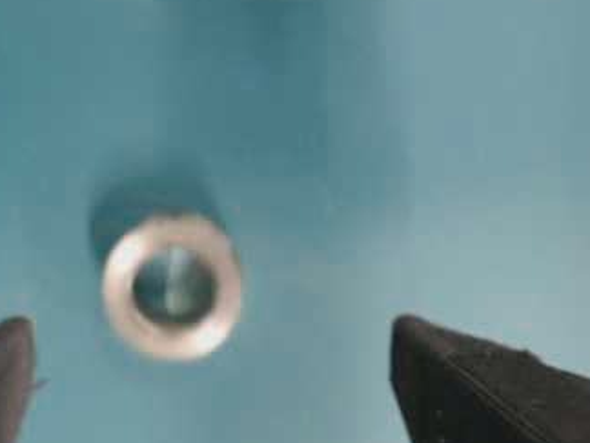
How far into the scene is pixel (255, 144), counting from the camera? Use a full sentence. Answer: The depth of pixel (255, 144) is 21.2 centimetres.
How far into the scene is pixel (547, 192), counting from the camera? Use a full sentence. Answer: The depth of pixel (547, 192) is 21.3 centimetres.
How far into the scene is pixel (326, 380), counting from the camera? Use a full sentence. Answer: The depth of pixel (326, 380) is 21.6 centimetres.
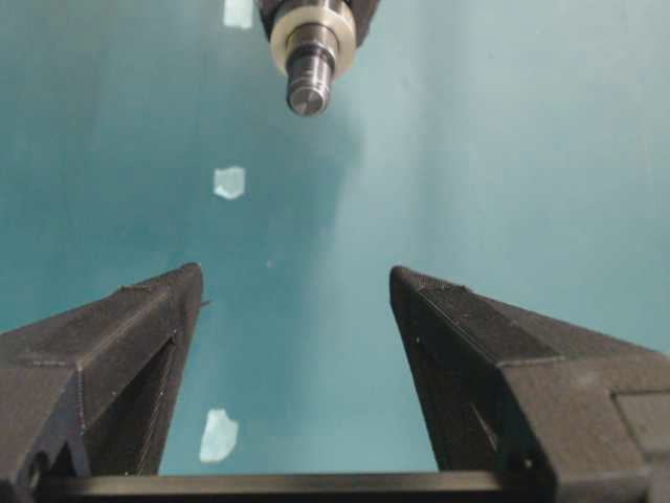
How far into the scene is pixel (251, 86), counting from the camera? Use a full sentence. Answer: The depth of pixel (251, 86) is 27.4 centimetres.
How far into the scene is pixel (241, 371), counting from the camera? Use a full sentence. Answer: The depth of pixel (241, 371) is 23.7 centimetres.
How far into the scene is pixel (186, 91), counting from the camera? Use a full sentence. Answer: The depth of pixel (186, 91) is 26.8 centimetres.
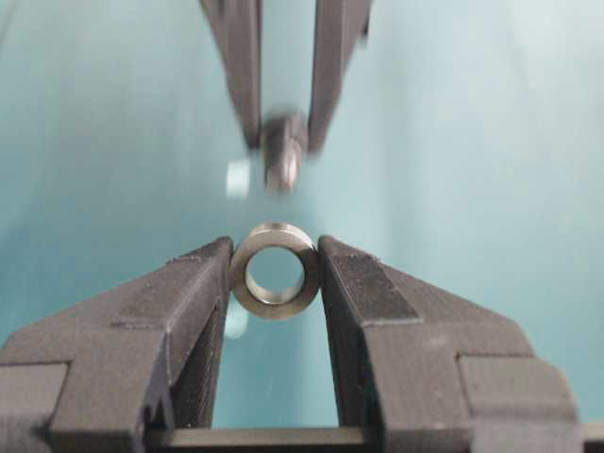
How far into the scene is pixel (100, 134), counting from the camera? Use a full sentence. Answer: The depth of pixel (100, 134) is 33.6 centimetres.
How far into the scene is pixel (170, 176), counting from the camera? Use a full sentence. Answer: The depth of pixel (170, 176) is 32.4 centimetres.
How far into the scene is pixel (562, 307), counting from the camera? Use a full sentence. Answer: The depth of pixel (562, 307) is 31.2 centimetres.
